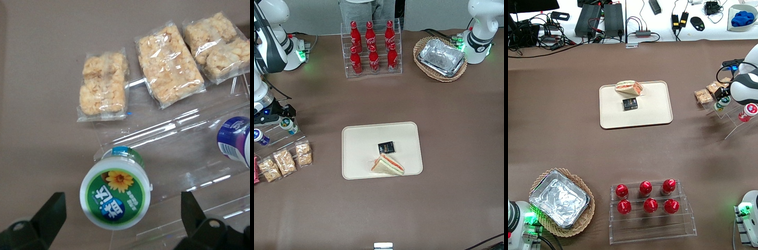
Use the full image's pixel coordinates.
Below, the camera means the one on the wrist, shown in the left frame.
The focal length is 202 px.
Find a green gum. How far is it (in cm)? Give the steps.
Position in the image: (116, 193)
Edge pixels: (88, 218), (143, 169)
Span in the image = sqrt((143 - 88)^2 + (218 - 169)^2) = 74 px
Real span ≈ 5.6 cm
Distance from the camera = focal length * real span / span in the image = 202 * 5.6 / 74 = 15.3 cm
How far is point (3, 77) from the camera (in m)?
0.319
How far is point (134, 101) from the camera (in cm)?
32.0
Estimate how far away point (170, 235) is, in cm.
32.2
